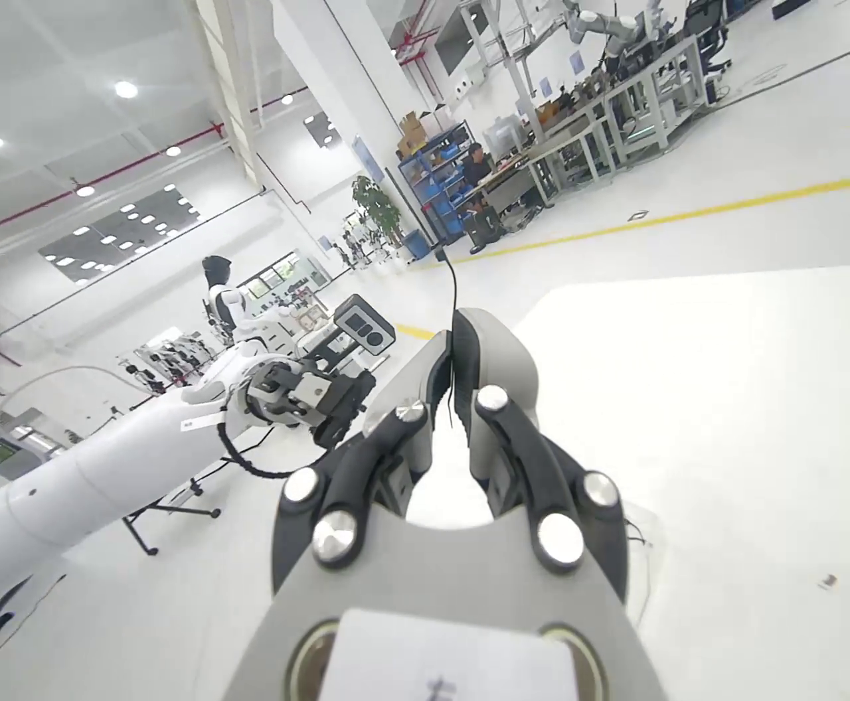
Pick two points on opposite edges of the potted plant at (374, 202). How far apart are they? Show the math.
Actual size ~ 134.7 cm
Edges: (355, 179), (401, 235)
Apparent size = sqrt((401 - 355)**2 + (235 - 179)**2) = 72 px
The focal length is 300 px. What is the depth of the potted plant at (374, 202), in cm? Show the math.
Distance = focal length * actual size / apparent size = 300 * 134.7 / 72 = 561.2 cm
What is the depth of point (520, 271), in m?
2.798
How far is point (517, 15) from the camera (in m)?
3.434
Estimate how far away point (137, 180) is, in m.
5.190
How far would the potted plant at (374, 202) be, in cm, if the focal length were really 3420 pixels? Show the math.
Distance = focal length * actual size / apparent size = 3420 * 134.7 / 72 = 6398.2 cm
